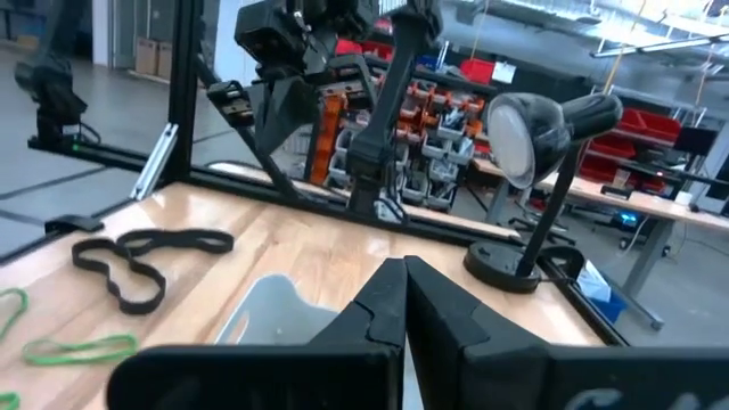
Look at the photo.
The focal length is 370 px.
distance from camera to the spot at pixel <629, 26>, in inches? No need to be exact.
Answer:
161 inches.
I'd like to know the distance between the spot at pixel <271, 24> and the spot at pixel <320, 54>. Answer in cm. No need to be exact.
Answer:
9 centimeters.
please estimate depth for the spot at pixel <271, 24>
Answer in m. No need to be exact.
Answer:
0.34 meters.
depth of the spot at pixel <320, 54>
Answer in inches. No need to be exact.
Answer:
16 inches.
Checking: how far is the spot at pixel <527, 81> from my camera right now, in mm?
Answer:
4165 millimeters.
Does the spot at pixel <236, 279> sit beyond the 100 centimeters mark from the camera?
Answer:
No.
